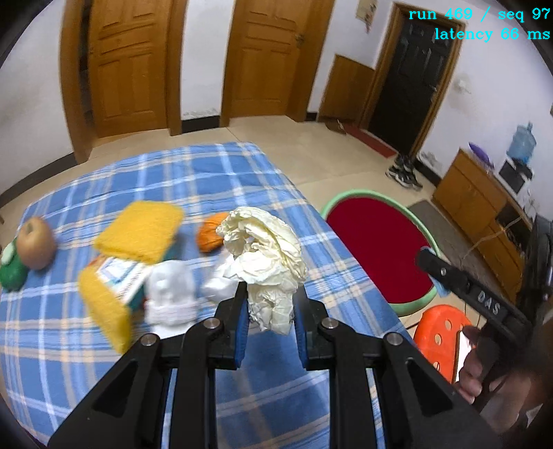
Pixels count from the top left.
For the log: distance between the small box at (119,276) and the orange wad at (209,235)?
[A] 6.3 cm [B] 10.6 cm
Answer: [B]
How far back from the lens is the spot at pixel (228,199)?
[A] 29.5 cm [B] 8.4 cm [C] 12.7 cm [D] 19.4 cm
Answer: [A]
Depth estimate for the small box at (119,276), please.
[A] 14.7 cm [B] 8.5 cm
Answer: [A]
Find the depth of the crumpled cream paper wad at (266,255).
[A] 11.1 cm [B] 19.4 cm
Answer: [A]
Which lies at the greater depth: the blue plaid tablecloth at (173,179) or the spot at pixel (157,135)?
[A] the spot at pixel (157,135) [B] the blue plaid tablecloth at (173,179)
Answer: [A]
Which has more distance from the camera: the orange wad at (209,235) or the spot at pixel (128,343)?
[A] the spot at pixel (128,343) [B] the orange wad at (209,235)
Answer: [B]
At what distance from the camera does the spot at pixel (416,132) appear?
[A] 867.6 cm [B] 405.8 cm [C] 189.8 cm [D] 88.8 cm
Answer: [C]
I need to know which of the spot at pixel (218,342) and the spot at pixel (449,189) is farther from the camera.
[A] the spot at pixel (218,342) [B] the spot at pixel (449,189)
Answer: [B]
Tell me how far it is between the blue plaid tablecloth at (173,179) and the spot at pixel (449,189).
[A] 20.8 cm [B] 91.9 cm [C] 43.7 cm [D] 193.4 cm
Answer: [D]
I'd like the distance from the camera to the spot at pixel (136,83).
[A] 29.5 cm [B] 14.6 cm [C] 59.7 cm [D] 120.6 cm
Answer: [D]
